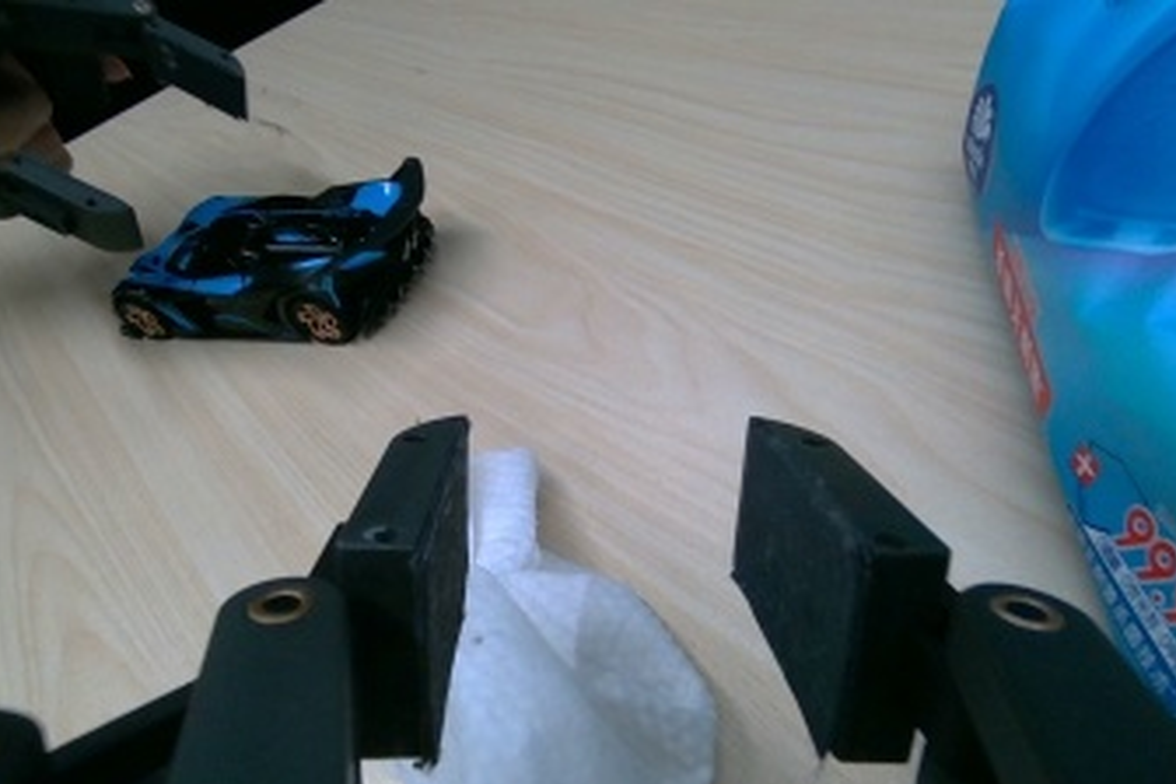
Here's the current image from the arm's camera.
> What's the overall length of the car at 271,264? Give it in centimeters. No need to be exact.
Roughly 13 centimeters.
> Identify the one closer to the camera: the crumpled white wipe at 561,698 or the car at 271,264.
The crumpled white wipe.
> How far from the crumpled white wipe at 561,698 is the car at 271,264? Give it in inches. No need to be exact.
Roughly 8 inches.
